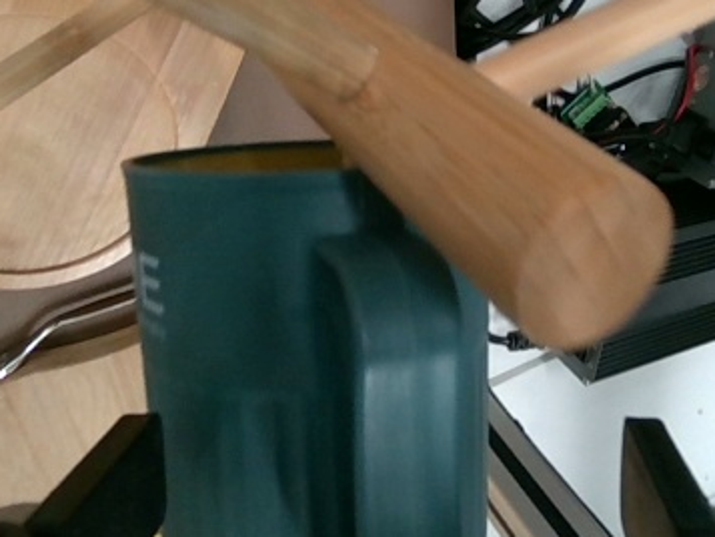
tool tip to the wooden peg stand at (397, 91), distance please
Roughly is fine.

0.09 metres from the fingertips.

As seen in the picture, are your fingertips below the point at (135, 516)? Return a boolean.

False.

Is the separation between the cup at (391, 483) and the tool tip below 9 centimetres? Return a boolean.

true

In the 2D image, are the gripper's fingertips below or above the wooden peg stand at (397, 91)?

The gripper's fingertips appear below the wooden peg stand at (397, 91) in the 2D image.

